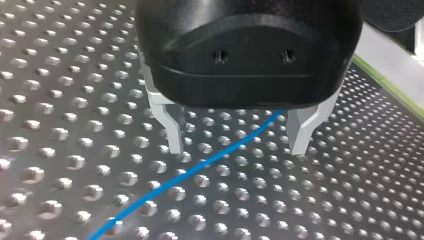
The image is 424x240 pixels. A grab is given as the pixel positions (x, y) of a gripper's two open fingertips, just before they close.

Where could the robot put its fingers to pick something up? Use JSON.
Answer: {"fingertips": [[233, 130], [257, 154]]}

